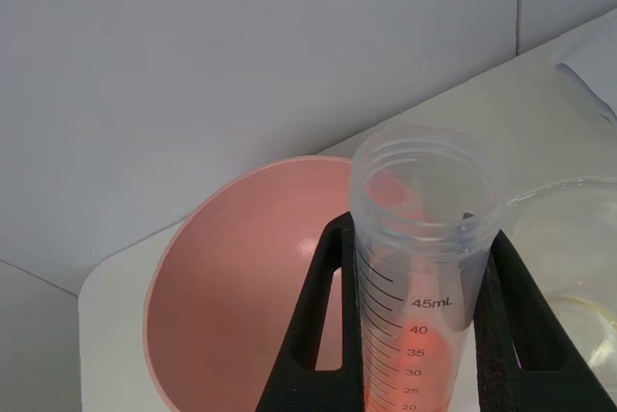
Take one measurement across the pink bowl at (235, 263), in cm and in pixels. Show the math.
Physical span ≈ 14.0 cm
Opposite edges: (173, 411), (288, 159)
Apparent span = √((288 - 173)² + (411 - 159)²) = 277 px
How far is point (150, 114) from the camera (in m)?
0.279
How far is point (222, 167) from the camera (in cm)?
33.4
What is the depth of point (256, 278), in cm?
28.8
